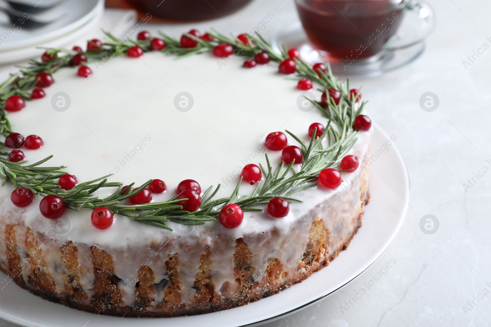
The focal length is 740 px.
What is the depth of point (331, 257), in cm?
48.9
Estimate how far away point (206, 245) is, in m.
0.449
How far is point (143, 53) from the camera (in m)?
0.594
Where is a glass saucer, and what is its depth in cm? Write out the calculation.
Position in the image: (346, 66)
Endpoints: (271, 43), (414, 59)
Span in the image = sqrt((414 - 271)**2 + (59 - 43)**2) = 144 px
Physical span ~ 13.5 cm
Distance from the camera = focal length * physical span / span in the image = 740 * 13.5 / 144 = 69.4 cm
